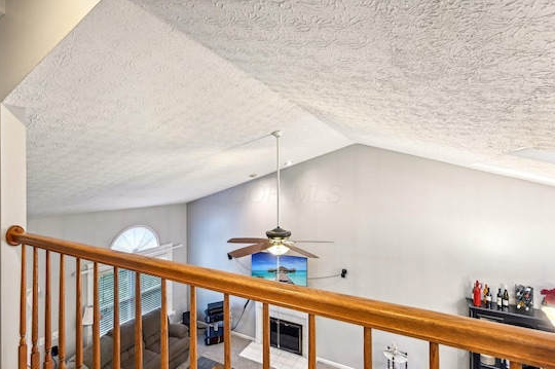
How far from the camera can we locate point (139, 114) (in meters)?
2.23

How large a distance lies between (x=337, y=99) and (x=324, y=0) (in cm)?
132

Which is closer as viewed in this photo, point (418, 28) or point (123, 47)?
point (418, 28)

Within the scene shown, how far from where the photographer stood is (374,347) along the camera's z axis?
5202mm

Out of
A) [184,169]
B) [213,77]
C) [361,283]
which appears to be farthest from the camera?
[361,283]

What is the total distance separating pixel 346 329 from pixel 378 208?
2.31 meters

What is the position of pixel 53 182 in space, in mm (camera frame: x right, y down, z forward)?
(-2257, -18, 3060)

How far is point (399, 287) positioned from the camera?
5.15 m

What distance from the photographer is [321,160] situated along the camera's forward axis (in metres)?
5.91

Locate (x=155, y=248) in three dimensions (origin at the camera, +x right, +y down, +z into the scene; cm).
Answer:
(-259, 136, 640)

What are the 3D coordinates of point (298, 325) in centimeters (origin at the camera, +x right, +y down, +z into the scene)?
(40, 272, 578)

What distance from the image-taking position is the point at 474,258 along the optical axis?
181 inches

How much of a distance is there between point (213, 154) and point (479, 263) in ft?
13.8

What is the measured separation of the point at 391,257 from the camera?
5.25 metres

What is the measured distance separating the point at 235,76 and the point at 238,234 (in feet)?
16.5

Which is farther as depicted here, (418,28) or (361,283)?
(361,283)

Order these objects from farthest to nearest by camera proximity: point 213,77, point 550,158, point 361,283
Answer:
point 361,283
point 550,158
point 213,77

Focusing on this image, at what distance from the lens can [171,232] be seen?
689 centimetres

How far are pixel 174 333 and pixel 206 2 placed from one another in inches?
235

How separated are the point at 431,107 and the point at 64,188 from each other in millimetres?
3641

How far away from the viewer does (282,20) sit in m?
1.16

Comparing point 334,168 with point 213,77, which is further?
point 334,168

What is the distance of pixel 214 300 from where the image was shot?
6.91 m
